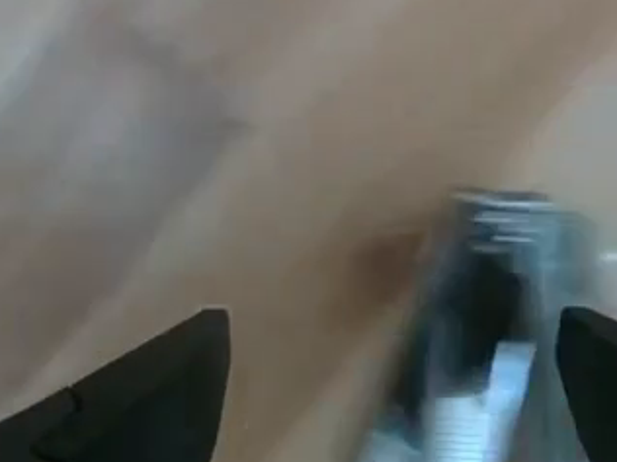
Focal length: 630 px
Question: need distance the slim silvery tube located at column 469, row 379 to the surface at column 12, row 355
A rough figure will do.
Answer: Around 8 cm

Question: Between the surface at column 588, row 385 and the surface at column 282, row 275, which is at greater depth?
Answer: The surface at column 282, row 275

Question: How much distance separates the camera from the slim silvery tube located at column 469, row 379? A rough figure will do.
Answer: Around 12 cm

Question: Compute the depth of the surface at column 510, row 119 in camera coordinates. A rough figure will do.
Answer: Around 13 cm

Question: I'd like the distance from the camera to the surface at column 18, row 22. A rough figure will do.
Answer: Around 12 cm

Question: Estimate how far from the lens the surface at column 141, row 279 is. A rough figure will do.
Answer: Around 12 cm

